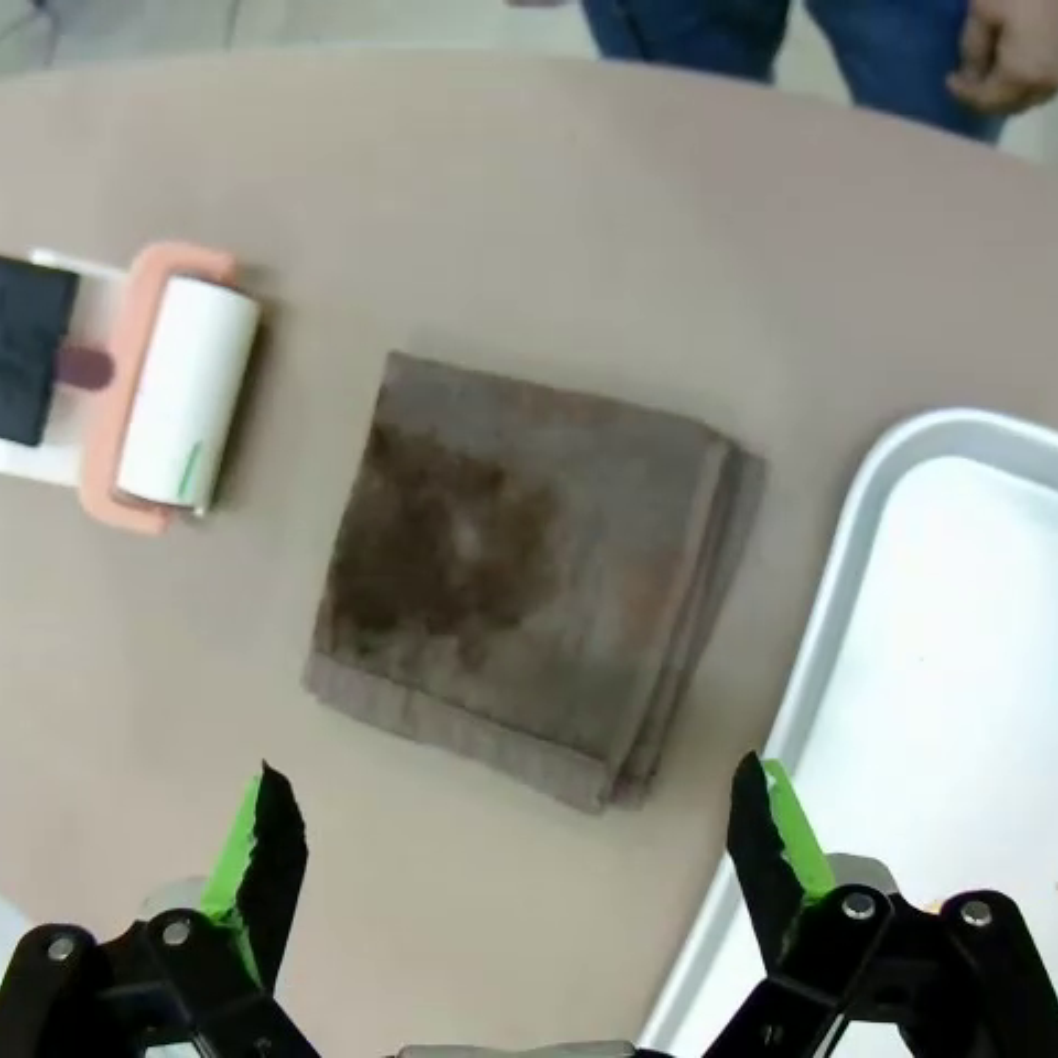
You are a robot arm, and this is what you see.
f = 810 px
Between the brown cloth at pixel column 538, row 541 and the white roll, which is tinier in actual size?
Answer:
the white roll
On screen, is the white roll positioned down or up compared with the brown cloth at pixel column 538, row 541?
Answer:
up
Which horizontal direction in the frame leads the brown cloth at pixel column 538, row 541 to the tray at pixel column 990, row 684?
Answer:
right
